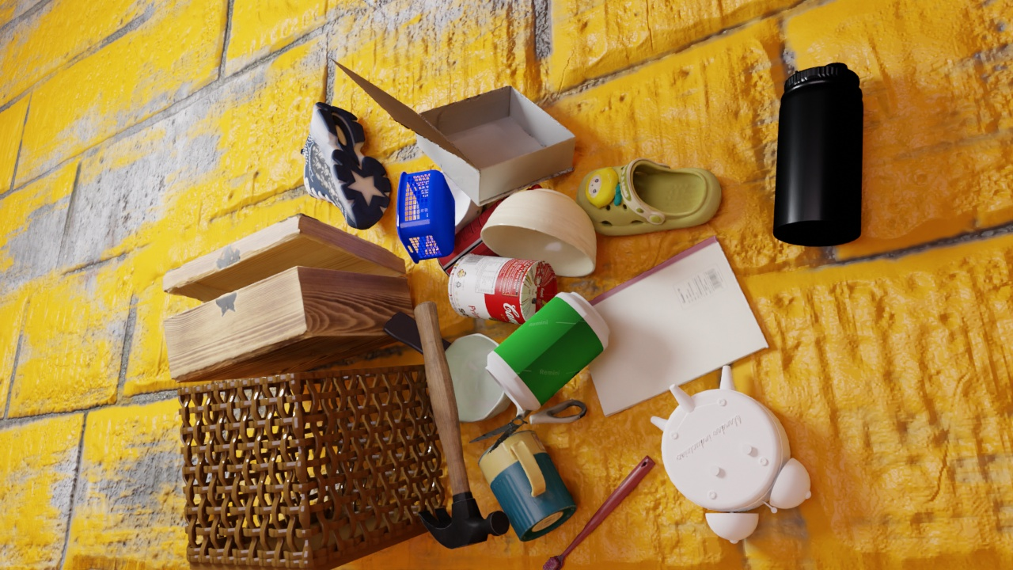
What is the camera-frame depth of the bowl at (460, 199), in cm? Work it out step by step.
Opposite edges: (444, 173), (457, 233)
Real size across the line of sight ≈ 9.0 cm
Size in pixels = √((457 - 444)² + (233 - 173)²) = 61 px
Focal length ≈ 730 px
Depth = focal length · real size / size in pixels = 730 · 9.0 / 61 = 107.7 cm
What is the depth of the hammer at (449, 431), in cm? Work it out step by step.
Opposite edges: (417, 305), (495, 535)
Real size across the line of sight ≈ 30.6 cm
Size in pixels = √((495 - 417)² + (535 - 305)²) = 243 px
Depth = focal length · real size / size in pixels = 730 · 30.6 / 243 = 91.9 cm
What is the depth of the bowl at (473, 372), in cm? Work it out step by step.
Opposite edges: (468, 334), (486, 419)
Real size across the line of sight ≈ 11.4 cm
Size in pixels = √((486 - 468)² + (419 - 334)²) = 87 px
Depth = focal length · real size / size in pixels = 730 · 11.4 / 87 = 95.7 cm
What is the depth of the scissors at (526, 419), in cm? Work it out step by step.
Opposite edges: (472, 442), (585, 404)
Real size across the line of sight ≈ 14.5 cm
Size in pixels = √((585 - 472)² + (442 - 404)²) = 119 px
Depth = focal length · real size / size in pixels = 730 · 14.5 / 119 = 88.9 cm
